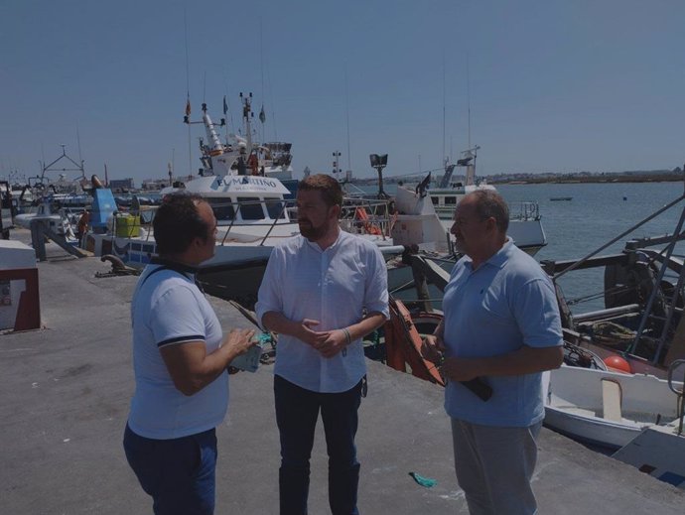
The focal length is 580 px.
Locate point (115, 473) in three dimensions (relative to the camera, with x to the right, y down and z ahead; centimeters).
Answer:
(-126, 120, 322)

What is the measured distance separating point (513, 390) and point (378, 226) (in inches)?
471

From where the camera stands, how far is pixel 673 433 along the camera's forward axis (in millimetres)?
4387

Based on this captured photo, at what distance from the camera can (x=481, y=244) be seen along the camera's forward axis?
221cm

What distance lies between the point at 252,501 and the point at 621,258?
1084 centimetres

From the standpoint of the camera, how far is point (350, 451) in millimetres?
2547

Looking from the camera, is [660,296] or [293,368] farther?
[660,296]

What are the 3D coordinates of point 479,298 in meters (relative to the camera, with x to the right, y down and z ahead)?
(0.52, 0.15, 2.19)

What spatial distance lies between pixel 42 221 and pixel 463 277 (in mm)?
11184

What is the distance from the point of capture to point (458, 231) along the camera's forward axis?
2.26 meters

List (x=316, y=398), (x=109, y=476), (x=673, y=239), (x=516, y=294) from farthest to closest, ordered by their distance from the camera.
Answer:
(x=673, y=239)
(x=109, y=476)
(x=316, y=398)
(x=516, y=294)

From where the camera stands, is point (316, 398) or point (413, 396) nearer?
point (316, 398)

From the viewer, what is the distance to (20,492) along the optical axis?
3057mm

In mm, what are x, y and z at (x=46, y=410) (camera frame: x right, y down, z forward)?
(-2125, 1096, 4156)

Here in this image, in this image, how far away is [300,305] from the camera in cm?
256

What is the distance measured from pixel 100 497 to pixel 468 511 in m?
1.87

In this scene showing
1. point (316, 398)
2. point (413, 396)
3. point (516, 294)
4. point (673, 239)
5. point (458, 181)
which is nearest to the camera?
point (516, 294)

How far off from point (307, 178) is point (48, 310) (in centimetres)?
613

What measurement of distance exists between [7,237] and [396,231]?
10360 mm

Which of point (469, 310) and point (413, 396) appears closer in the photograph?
point (469, 310)

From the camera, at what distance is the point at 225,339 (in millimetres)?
2082

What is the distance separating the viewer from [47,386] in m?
4.64

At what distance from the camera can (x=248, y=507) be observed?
9.42ft
